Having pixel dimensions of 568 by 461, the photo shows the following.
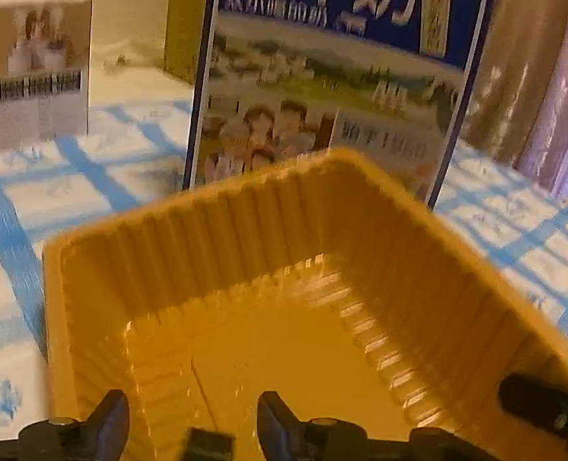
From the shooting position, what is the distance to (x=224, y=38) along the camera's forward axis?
36.0 cm

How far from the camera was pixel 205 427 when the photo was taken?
232 millimetres

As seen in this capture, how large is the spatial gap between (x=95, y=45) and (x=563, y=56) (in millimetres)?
1455

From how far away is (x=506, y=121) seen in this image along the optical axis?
5.380ft

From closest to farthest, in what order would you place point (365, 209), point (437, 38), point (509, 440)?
point (509, 440)
point (365, 209)
point (437, 38)

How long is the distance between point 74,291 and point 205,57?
0.221m

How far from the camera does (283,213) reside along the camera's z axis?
313 millimetres

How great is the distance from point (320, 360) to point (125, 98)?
23.66 inches

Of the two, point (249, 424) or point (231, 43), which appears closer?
point (249, 424)

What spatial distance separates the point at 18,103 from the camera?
46.3 cm

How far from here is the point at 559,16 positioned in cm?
134.1

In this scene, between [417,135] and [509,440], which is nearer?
[509,440]

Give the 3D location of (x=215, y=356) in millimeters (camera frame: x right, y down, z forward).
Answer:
(-39, 74, 272)

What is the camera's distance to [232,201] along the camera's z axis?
29.6cm

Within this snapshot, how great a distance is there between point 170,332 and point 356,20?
10.68 inches

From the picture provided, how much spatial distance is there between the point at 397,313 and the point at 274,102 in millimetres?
201

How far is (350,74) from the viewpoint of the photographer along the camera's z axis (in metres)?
0.370

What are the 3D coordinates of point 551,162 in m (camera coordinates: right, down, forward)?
(0.944, -0.257, 1.477)

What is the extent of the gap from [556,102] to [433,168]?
136.6 centimetres

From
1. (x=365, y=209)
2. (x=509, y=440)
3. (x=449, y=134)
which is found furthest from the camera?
(x=449, y=134)

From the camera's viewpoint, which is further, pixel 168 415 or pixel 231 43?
pixel 231 43

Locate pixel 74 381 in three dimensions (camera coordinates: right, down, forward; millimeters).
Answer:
(-88, 64, 183)

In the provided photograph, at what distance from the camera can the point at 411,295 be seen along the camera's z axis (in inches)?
10.50
